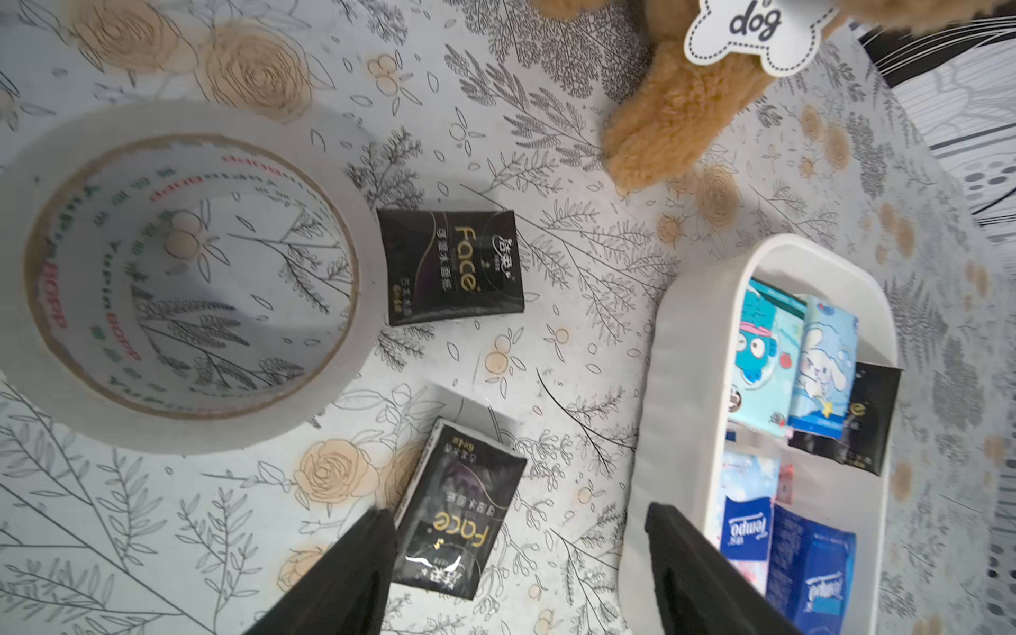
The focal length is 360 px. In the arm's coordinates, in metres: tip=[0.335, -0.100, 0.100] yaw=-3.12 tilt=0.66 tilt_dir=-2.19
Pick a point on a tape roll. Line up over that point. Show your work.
Tape roll: at (192, 311)
Spot straight below the gripper: (448, 449)
Offset right in the image ≈ -0.097 m
Offset up in the image ≈ 0.056 m
Image right, in the arm's axes = (cos(yaw), sin(yaw)) = (cos(-3.12), sin(-3.12)) = (-1.000, -0.022)
Image up, in the arm's axes = (-sin(yaw), cos(yaw)) = (0.022, -1.000)
Move = offset right × image right + offset up × image up = -0.097 × (-1.000, -0.022) + 0.056 × (0.022, -1.000) = (0.098, -0.054) m
New position = tip + move = (0.335, -0.100) + (0.098, -0.054) = (0.433, -0.154) m
Length of the move = √(0.098² + (-0.054)²) = 0.112 m
Already lined up (within 0.02 m)? 0.112 ≥ 0.02, so no
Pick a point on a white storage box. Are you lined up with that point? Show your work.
White storage box: at (837, 492)
Spot straight below the gripper: (448, 449)
Offset right in the image ≈ 0.262 m
Offset up in the image ≈ -0.056 m
Image right, in the arm's axes = (cos(yaw), sin(yaw)) = (cos(-3.12), sin(-3.12)) = (-1.000, -0.022)
Image up, in the arm's axes = (-sin(yaw), cos(yaw)) = (0.022, -1.000)
Move = offset right × image right + offset up × image up = 0.262 × (-1.000, -0.022) + (-0.056) × (0.022, -1.000) = (-0.263, 0.050) m
New position = tip + move = (0.335, -0.100) + (-0.263, 0.050) = (0.072, -0.050) m
Length of the move = √((-0.263)² + 0.050²) = 0.268 m
Lined up (within 0.02 m)? 0.268 ≥ 0.02, so no
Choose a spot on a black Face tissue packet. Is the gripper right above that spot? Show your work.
Black Face tissue packet: at (859, 451)
Spot straight below the gripper: (448, 449)
Offset right in the image ≈ 0.247 m
Offset up in the image ≈ -0.022 m
Image right, in the arm's axes = (cos(yaw), sin(yaw)) = (cos(-3.12), sin(-3.12)) = (-1.000, -0.022)
Image up, in the arm's axes = (-sin(yaw), cos(yaw)) = (0.022, -1.000)
Move = offset right × image right + offset up × image up = 0.247 × (-1.000, -0.022) + (-0.022) × (0.022, -1.000) = (-0.247, 0.017) m
New position = tip + move = (0.335, -0.100) + (-0.247, 0.017) = (0.088, -0.083) m
Length of the move = √((-0.247)² + 0.017²) = 0.248 m
Lined up (within 0.02 m)? 0.248 ≥ 0.02, so no
